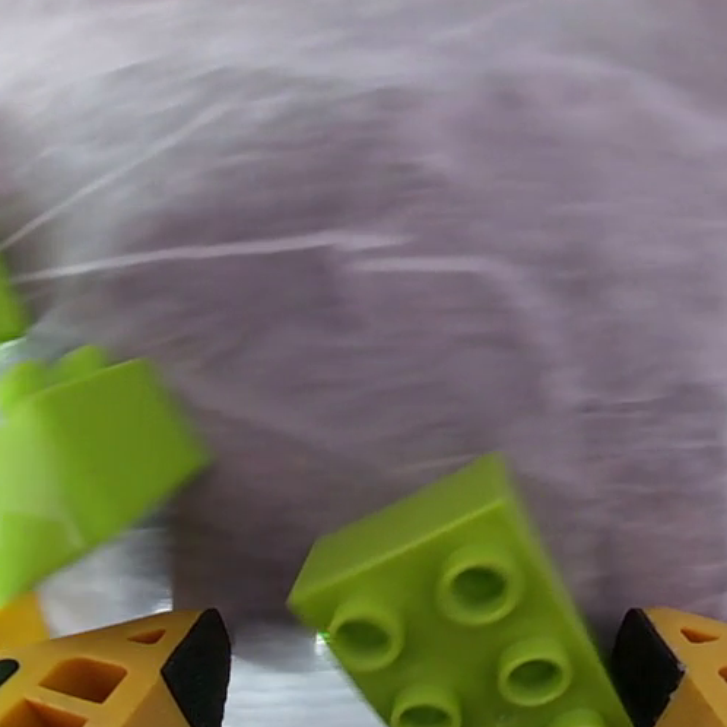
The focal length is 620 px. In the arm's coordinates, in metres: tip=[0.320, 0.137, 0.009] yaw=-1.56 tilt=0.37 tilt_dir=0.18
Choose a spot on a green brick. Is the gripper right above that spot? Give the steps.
Green brick: pixel (438, 600)
Going straight down, the gripper lands at: (430, 644)
Gap right in the picture ~ 0.002 m
Gap up in the picture ~ 0.020 m
Picture right, in the arm's axes = (cos(yaw), sin(yaw)) = (cos(-1.56), sin(-1.56)) = (0.011, -1.000)
Picture up, in the arm's axes = (-sin(yaw), cos(yaw)) = (1.000, 0.011)
Move = gap right * picture right + gap up * picture up = 0.002 * (0.011, -1.000) + 0.020 * (1.000, 0.011) = (0.020, -0.002) m
Goal = tip + move = (0.320, 0.137) + (0.020, -0.002) = (0.340, 0.135) m
Distance to move = sqrt(0.020**2 + (-0.002)**2) = 0.02010 m
Lined up (within 0.02 m)? 0.02010 >= 0.02, so no
